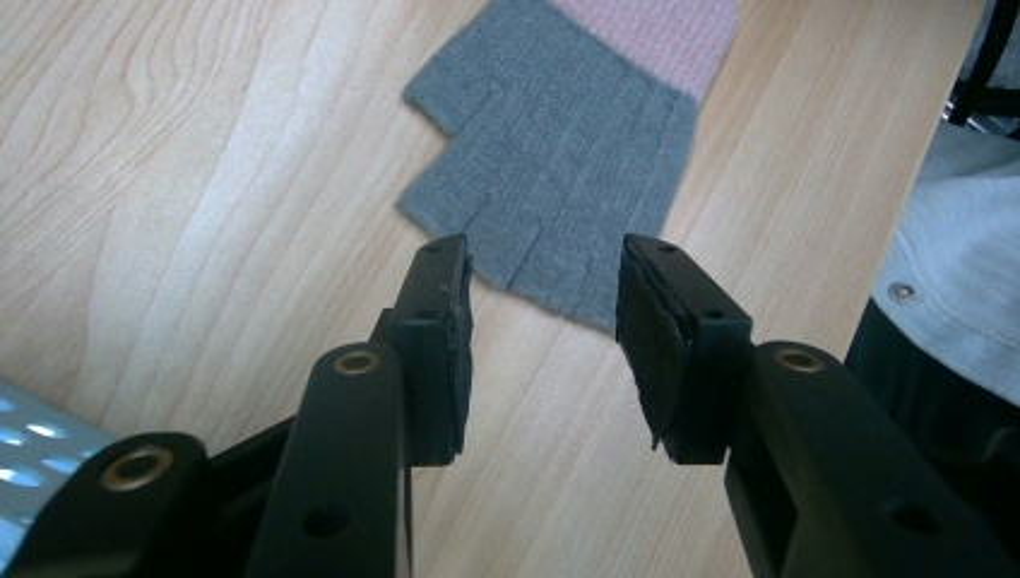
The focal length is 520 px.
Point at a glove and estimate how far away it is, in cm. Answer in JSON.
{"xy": [561, 90], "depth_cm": 20.0}
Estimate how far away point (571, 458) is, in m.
0.186
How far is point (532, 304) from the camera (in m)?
0.192
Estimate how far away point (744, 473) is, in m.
0.076
